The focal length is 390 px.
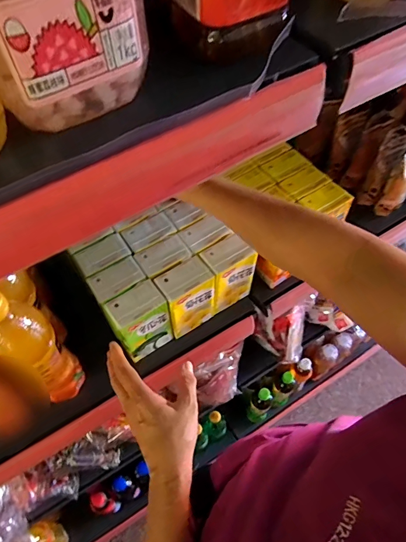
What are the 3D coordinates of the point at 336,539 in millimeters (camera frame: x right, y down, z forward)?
(83, 167, 224)

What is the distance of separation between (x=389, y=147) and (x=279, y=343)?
436 mm

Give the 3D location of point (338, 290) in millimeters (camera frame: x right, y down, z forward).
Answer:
(133, 21, 385)

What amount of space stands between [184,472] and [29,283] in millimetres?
267

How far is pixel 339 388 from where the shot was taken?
1.470m

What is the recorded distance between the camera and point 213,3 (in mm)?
246

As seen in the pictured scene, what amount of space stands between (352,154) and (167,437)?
0.550 meters

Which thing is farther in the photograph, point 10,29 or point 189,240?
point 189,240

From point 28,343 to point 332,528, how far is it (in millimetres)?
310

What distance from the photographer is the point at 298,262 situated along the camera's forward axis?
1.350 ft

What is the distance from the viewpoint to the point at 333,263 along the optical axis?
383 millimetres

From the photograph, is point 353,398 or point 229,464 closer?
point 229,464

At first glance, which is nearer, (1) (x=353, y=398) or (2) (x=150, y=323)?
(2) (x=150, y=323)

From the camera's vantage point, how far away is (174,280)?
18.51 inches

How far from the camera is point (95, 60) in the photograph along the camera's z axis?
0.217 metres

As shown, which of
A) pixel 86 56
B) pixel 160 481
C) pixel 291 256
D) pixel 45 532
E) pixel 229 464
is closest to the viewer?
pixel 86 56

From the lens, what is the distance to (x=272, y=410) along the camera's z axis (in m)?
1.253

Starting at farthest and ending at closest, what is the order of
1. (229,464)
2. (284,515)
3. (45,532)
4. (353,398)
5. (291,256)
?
(353,398) > (45,532) > (229,464) > (291,256) > (284,515)

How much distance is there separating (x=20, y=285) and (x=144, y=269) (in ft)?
0.469

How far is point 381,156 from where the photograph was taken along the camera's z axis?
61.6cm

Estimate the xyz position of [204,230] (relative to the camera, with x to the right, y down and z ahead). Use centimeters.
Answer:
(0.1, -5.0, 51.5)

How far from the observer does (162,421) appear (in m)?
0.384

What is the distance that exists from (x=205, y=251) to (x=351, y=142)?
0.344 meters
